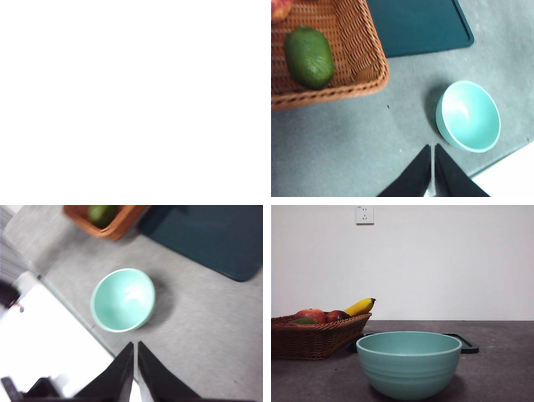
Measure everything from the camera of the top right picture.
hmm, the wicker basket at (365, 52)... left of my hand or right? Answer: left
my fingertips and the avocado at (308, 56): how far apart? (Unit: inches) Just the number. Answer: 8.5
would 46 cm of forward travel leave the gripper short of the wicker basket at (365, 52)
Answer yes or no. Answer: No
